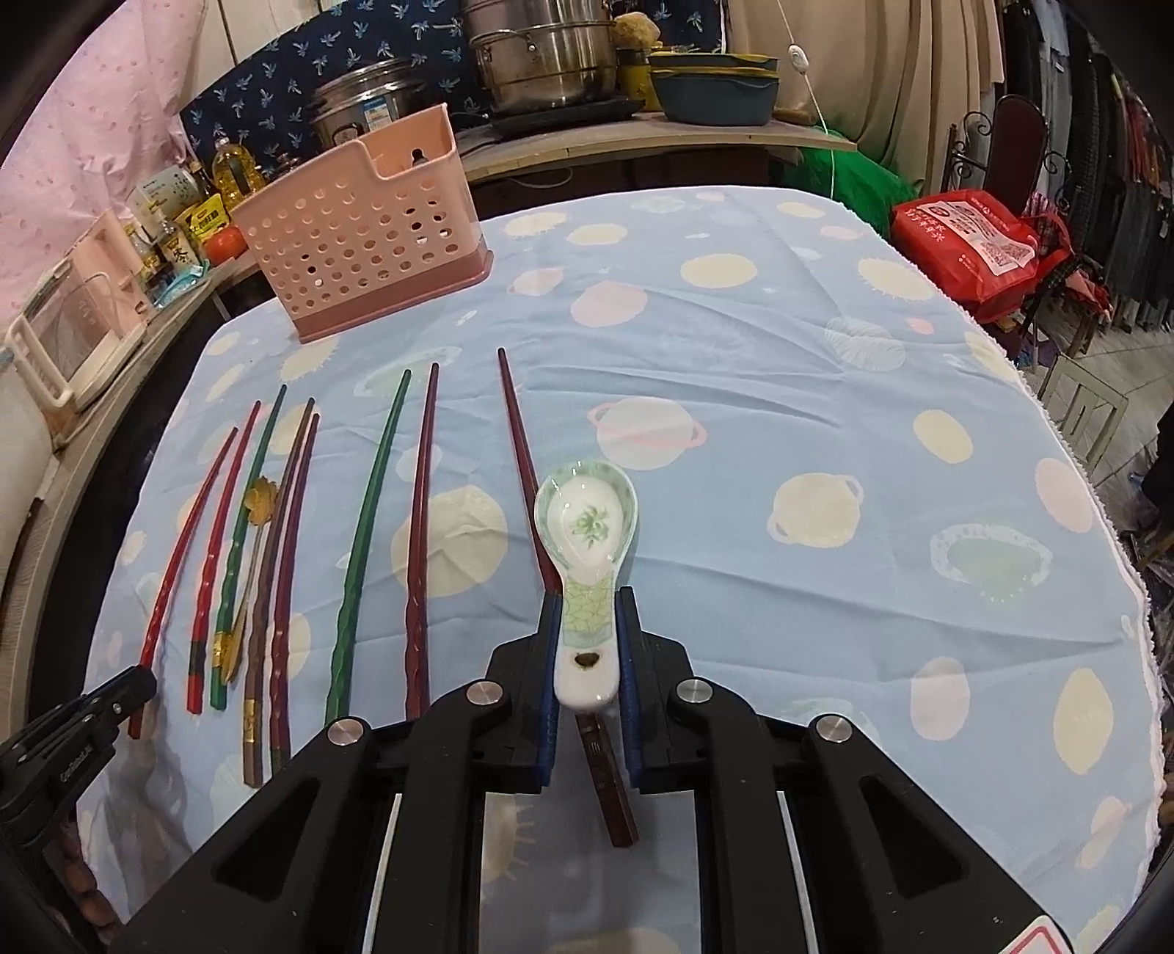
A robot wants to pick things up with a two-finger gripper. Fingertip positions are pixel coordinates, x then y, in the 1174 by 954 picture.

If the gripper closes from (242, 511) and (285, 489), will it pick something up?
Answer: Yes

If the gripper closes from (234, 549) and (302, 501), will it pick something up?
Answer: No

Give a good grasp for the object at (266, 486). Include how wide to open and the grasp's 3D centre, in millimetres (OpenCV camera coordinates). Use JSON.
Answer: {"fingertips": [[230, 521], [302, 477]], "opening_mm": 62, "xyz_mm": [-190, 4, 215]}

